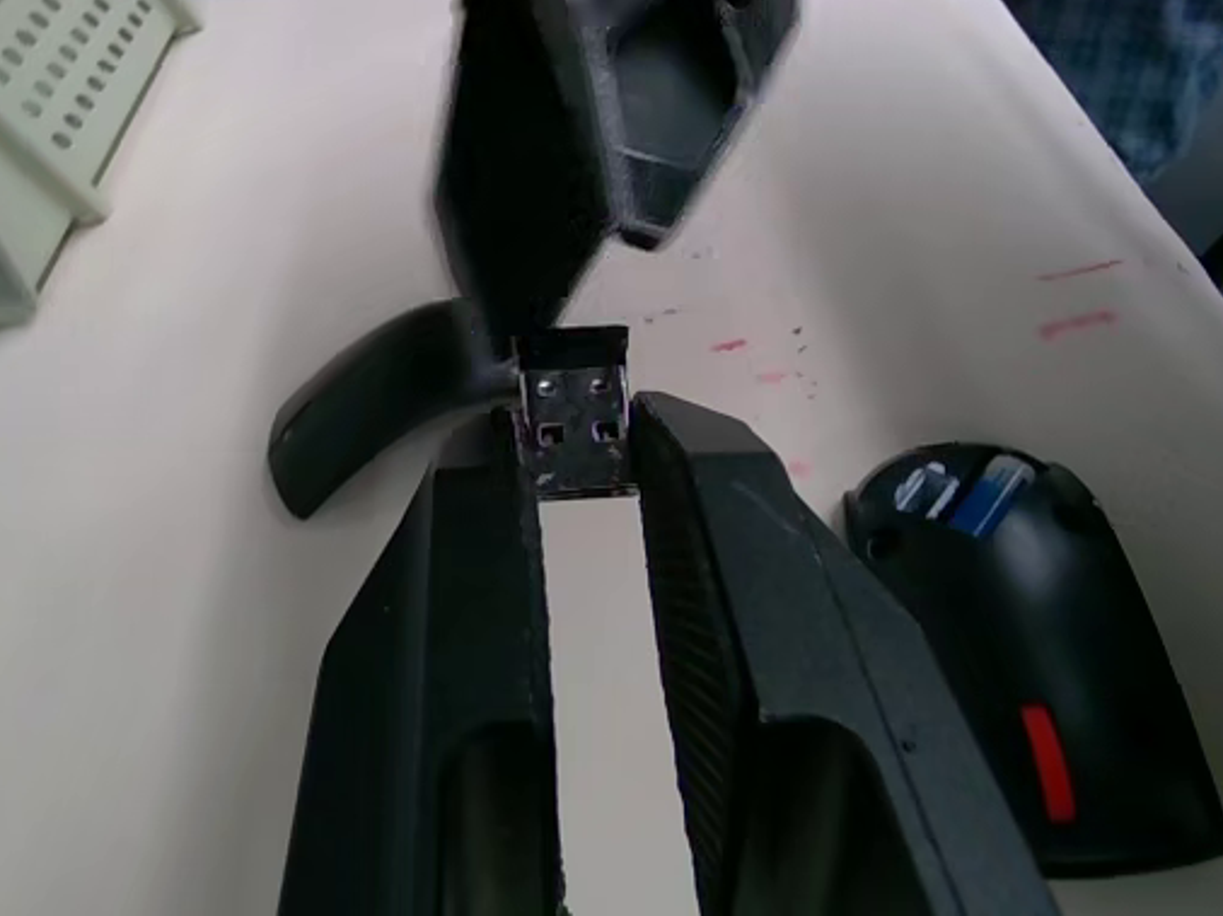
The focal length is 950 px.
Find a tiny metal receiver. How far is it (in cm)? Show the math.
Location: (574, 426)
Endpoints: (571, 329), (579, 498)
Apparent size = sqrt((579 - 571)^2 + (498 - 329)^2) = 169 px
True size ≈ 1.9 cm
Depth = focal length * true size / apparent size = 950 * 1.9 / 169 = 10.7 cm
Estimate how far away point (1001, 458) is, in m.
0.232
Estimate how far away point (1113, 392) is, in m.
0.254
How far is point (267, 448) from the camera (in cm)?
35.4
